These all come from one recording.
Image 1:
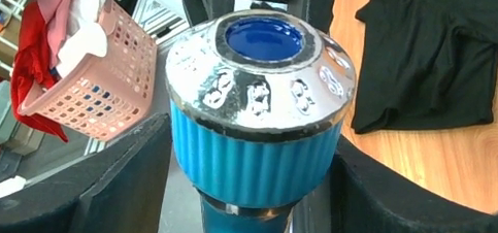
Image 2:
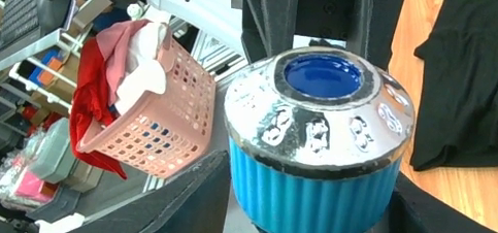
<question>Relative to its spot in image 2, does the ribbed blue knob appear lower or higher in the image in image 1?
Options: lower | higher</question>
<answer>higher</answer>
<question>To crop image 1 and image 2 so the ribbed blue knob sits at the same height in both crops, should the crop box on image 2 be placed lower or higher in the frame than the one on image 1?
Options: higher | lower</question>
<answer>lower</answer>
